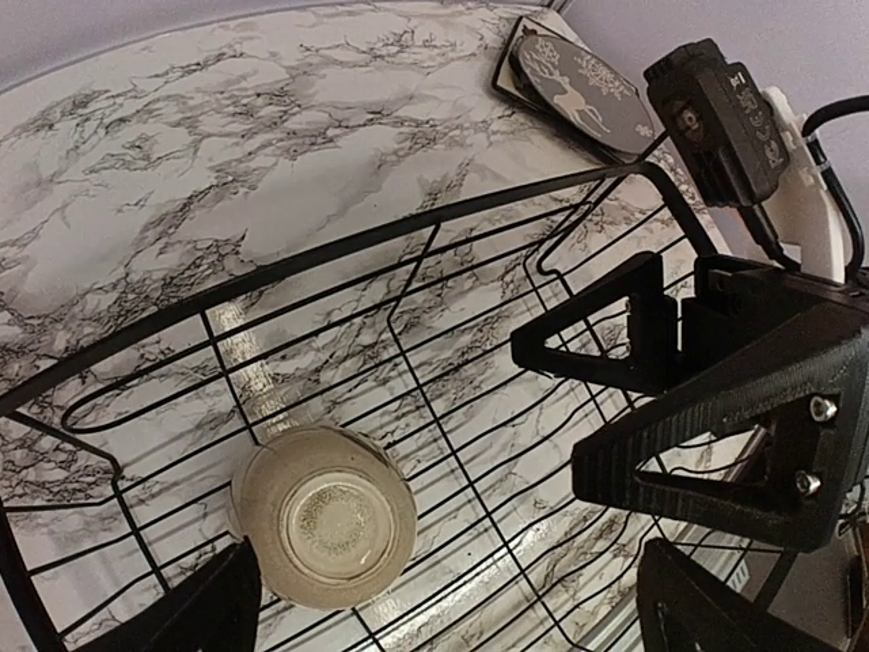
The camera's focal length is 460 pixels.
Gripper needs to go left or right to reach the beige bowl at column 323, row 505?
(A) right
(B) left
(B)
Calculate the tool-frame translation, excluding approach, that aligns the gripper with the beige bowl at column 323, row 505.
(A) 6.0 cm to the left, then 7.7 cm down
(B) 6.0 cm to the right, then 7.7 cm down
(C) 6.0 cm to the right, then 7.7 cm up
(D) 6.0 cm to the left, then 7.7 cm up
(A)
